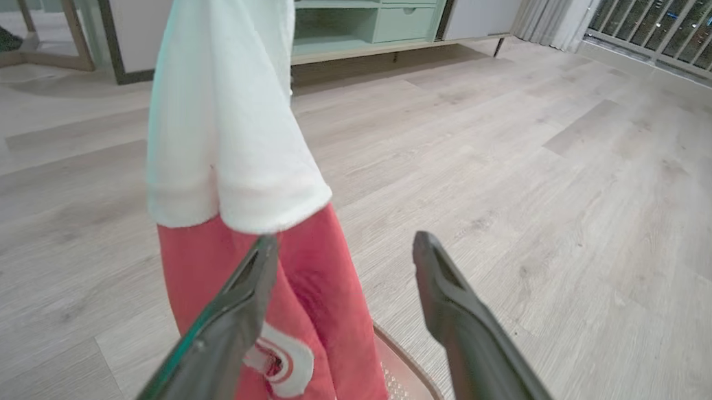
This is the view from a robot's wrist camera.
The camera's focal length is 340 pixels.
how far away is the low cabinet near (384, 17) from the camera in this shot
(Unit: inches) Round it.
58 inches.
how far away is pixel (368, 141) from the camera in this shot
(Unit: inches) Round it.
48 inches.
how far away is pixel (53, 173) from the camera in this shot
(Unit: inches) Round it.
33 inches.
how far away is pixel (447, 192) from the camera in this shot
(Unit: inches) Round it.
43 inches.
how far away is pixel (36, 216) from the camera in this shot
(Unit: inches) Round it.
28 inches.
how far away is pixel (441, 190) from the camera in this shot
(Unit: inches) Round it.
43 inches.
